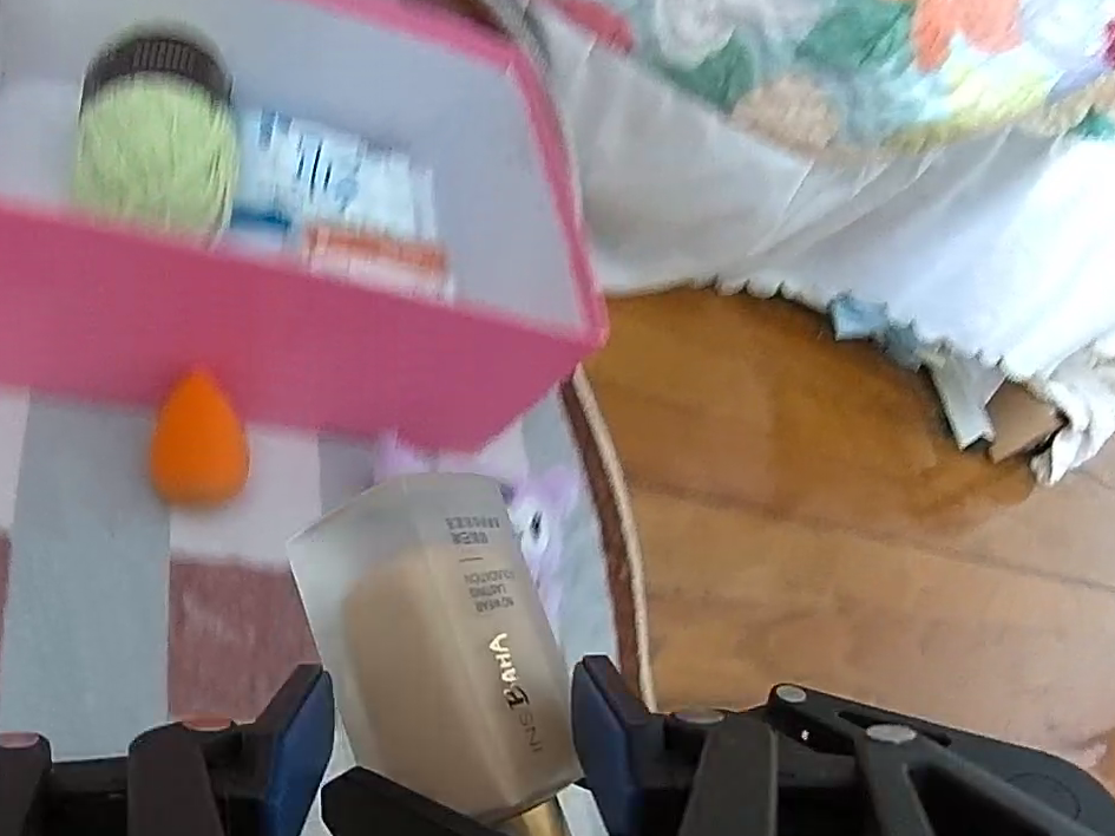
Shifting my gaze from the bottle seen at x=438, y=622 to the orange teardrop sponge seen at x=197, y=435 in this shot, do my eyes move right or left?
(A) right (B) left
(B) left
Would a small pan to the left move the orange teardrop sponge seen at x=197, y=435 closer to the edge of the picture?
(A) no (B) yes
(A) no
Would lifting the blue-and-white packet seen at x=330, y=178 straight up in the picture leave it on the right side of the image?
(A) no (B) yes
(A) no
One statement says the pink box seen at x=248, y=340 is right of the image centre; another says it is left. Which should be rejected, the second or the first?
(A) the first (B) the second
(A) the first
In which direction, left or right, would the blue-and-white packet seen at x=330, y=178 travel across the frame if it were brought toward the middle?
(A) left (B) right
(B) right
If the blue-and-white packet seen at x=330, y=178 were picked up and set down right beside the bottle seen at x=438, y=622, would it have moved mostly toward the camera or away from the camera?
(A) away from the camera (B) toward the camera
(B) toward the camera
